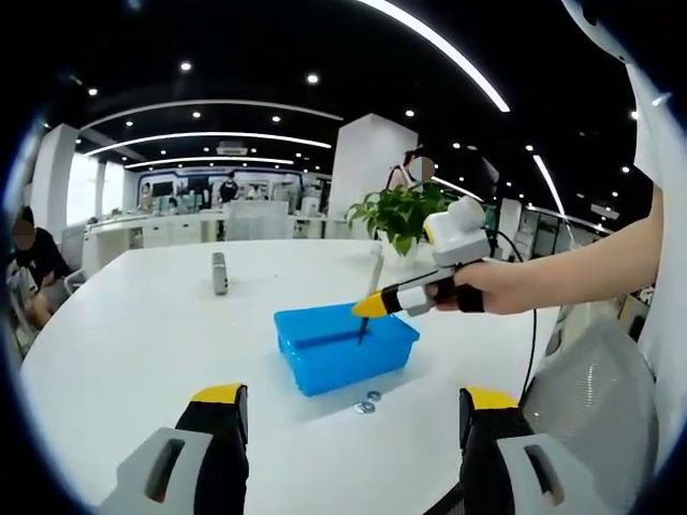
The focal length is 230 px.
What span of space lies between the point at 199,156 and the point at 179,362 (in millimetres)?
5497

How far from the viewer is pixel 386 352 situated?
0.268m

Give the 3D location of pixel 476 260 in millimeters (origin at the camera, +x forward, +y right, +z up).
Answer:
(232, 138, 22)

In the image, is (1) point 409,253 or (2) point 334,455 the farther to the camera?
(1) point 409,253

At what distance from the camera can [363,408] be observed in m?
0.223

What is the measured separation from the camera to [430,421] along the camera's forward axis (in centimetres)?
20.7

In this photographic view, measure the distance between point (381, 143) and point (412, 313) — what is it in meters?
3.181

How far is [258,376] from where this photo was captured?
0.799ft

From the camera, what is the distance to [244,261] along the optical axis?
0.684 m

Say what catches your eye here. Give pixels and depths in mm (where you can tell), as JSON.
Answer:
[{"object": "potted plant", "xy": [404, 209], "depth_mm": 703}, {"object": "container", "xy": [344, 348]}]

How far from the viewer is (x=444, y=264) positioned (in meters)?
0.242

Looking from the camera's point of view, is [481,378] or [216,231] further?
[216,231]

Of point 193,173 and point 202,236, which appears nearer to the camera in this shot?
point 202,236

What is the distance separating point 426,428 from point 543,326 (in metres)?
0.516

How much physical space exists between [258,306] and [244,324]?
7.4 cm

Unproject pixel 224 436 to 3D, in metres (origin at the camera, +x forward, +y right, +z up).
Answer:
(0.055, -0.046, -0.055)

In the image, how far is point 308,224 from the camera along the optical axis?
3.542 m

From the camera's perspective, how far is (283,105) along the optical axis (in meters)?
2.691
